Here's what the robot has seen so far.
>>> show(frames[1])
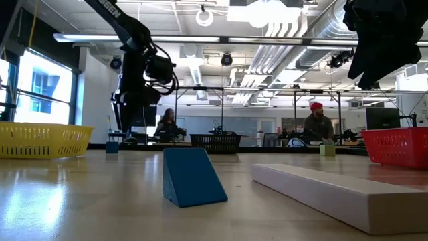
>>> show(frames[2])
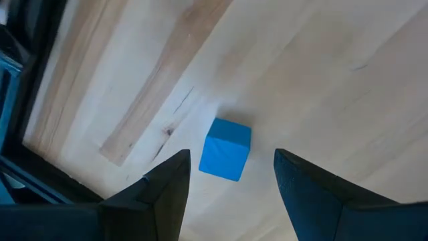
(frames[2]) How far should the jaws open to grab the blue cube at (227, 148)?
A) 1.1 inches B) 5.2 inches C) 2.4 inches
A
